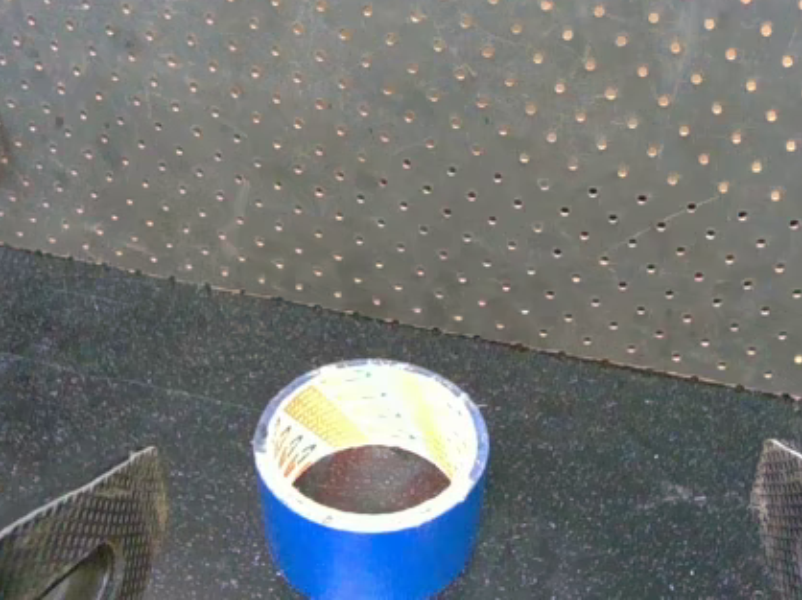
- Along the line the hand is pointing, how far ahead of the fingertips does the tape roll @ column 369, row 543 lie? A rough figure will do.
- About 65 millimeters
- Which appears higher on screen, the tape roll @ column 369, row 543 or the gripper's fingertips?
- The gripper's fingertips
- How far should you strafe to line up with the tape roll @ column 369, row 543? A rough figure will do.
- 32 millimeters to the left
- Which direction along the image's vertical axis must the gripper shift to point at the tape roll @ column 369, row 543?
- Down
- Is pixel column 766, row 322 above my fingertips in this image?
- Yes
